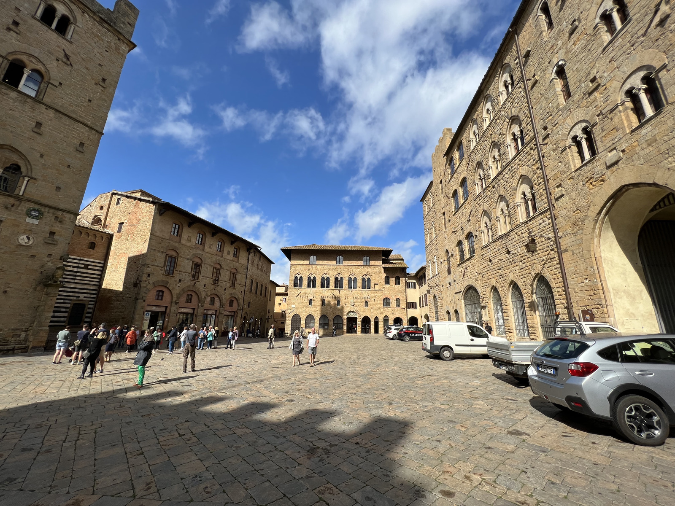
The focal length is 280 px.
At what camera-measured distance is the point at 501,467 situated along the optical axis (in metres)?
3.51

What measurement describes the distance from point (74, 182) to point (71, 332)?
37.1 feet

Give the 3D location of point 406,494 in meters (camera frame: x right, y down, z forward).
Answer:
(0.74, 2.61, 2.99)

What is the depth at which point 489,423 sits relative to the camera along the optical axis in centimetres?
497

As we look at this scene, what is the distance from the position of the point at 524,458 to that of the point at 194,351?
416 inches

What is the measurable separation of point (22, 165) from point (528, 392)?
926 inches

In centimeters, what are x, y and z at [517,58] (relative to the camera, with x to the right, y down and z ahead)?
(898, -970, 1384)

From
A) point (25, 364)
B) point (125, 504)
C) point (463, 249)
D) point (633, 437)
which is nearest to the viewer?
point (125, 504)

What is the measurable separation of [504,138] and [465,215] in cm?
588

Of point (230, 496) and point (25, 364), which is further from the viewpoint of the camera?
point (25, 364)

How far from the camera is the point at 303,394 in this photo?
7.17m

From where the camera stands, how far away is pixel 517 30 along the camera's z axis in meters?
13.9

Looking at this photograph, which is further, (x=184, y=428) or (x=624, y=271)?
(x=624, y=271)

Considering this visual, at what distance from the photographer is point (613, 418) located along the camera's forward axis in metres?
4.16

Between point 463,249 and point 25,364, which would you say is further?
point 463,249

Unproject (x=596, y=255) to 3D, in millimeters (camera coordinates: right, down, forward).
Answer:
(8617, 91, 9219)

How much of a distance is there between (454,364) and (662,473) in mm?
8917

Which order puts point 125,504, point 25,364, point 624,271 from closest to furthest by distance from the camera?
point 125,504
point 624,271
point 25,364

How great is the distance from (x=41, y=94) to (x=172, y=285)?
1397cm

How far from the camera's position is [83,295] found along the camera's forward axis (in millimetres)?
20078

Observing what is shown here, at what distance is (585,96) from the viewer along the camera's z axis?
9.74m

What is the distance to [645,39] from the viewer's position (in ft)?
25.7

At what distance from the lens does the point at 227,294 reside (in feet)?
93.5
